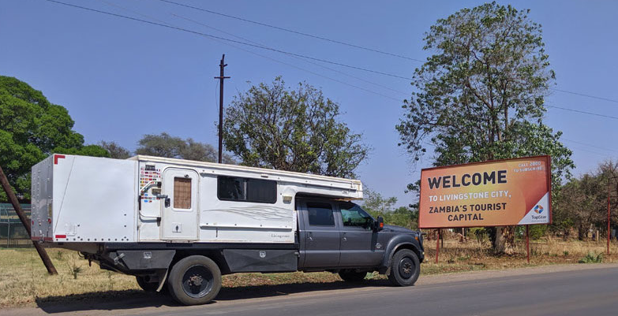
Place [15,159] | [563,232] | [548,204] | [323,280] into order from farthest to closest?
[563,232] > [15,159] > [548,204] > [323,280]

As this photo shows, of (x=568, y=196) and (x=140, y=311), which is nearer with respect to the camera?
(x=140, y=311)

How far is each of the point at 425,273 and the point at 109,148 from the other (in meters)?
46.7

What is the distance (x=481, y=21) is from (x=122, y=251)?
69.4ft

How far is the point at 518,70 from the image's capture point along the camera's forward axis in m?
25.5

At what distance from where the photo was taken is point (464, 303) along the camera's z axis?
385 inches

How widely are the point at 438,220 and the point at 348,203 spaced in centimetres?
1094

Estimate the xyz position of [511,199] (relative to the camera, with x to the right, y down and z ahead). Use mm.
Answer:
(7568, 1567, 21035)

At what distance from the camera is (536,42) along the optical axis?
2561 centimetres

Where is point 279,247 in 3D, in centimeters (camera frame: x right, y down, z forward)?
(-59, 181, 1132)

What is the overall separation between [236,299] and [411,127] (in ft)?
61.0

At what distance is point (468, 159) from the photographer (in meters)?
26.4

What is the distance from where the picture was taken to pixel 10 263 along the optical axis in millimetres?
18997

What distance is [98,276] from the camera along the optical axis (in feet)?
48.5

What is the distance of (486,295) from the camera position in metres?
11.0

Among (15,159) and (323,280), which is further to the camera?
(15,159)

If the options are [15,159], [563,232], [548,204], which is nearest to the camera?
[548,204]

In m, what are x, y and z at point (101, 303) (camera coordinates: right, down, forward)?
(-3.84, 2.70, 10.42)

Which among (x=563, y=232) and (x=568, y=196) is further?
(x=563, y=232)

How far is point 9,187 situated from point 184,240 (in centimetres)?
712

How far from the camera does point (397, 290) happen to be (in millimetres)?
12229

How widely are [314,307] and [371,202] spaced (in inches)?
1253

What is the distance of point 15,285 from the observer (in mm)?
12559
